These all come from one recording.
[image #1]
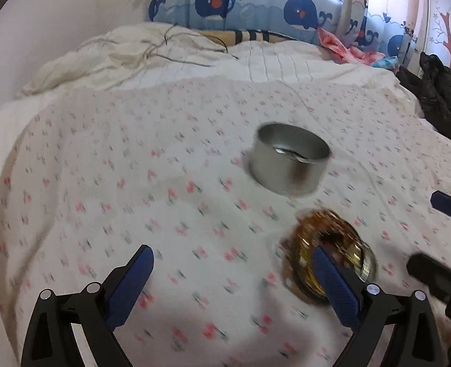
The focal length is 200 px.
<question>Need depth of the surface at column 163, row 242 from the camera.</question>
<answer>7.1 inches</answer>
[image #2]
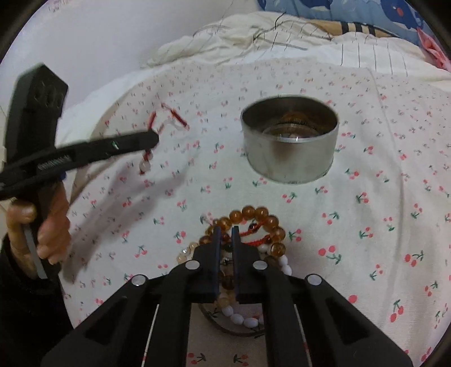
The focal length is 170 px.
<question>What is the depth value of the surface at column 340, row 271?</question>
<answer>3.6 inches</answer>
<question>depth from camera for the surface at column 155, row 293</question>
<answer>2.4 inches</answer>
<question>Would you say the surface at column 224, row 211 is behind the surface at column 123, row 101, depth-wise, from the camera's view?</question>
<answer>No</answer>
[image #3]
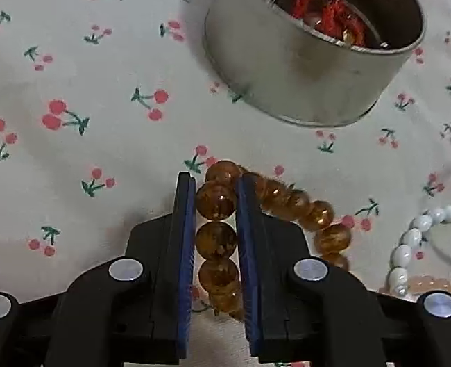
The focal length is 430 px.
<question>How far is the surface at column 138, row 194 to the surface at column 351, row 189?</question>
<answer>3.4 inches</answer>
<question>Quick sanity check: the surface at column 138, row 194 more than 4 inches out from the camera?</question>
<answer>Yes</answer>
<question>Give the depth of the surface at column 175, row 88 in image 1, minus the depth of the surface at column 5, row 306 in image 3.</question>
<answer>14.8 inches</answer>
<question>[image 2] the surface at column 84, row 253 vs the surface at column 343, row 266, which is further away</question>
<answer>The surface at column 84, row 253</answer>
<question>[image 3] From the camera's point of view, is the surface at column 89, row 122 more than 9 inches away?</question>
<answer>No</answer>
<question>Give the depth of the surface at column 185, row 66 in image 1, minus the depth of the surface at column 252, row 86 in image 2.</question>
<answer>10.9 inches</answer>
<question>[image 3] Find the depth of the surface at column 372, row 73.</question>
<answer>6.3 inches</answer>
